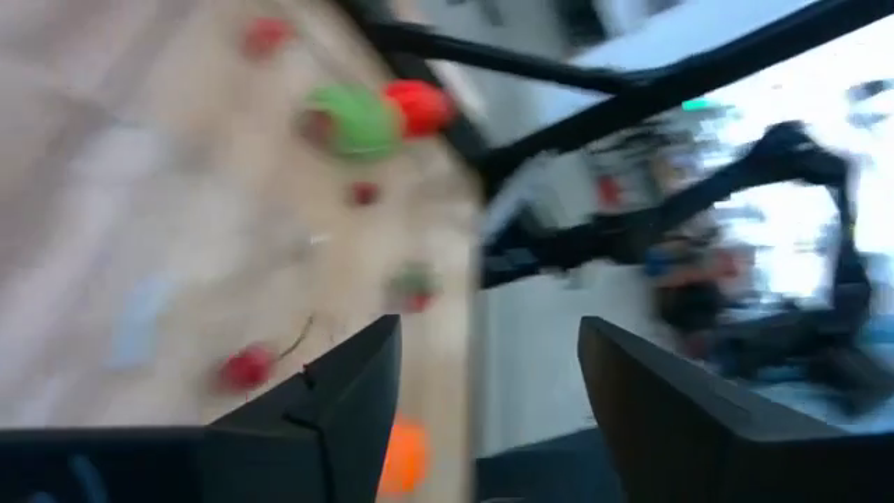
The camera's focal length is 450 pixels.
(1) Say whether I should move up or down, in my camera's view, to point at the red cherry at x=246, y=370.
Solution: Down
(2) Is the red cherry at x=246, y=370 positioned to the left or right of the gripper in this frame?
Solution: Left
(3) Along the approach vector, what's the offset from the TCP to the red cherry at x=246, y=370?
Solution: ~118 millimeters
